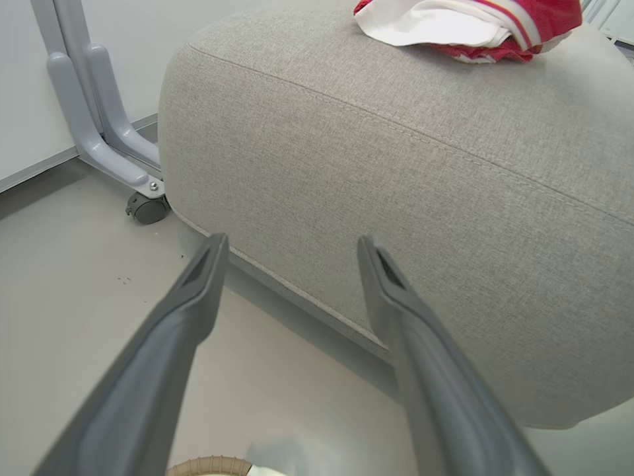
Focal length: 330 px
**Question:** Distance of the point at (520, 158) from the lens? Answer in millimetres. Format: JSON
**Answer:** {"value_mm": 237}

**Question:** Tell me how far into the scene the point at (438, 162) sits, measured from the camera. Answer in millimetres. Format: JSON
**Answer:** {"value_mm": 244}

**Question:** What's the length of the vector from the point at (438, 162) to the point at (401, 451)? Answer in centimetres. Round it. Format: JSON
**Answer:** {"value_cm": 35}

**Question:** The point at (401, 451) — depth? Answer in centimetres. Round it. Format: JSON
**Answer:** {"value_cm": 40}

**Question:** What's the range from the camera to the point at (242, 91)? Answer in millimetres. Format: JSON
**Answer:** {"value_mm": 284}

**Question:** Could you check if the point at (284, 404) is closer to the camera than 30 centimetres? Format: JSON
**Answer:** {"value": false}

